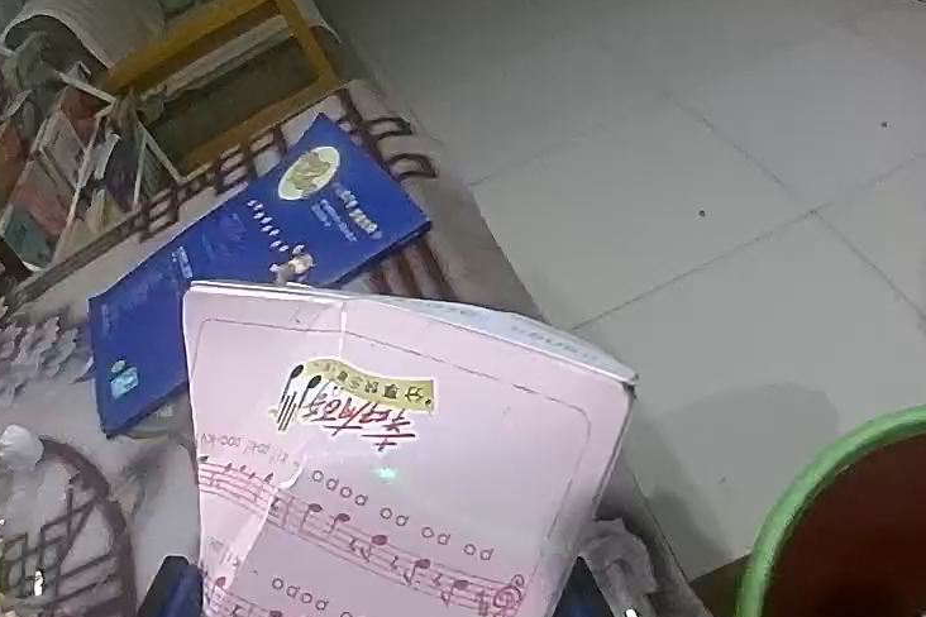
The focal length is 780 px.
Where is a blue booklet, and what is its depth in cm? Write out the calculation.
Pixel: (323, 215)
Edge pixels: (93, 358), (381, 167)
Size in pixels = √((381 − 93)² + (358 − 167)²) = 346 px
Real size ≈ 25.5 cm
Distance = focal length × real size ÷ size in pixels = 780 × 25.5 ÷ 346 = 57.5 cm
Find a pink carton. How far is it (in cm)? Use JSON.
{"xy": [407, 467], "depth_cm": 10.8}
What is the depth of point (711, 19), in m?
1.887
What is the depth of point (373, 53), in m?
2.629
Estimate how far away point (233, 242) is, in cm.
57.6
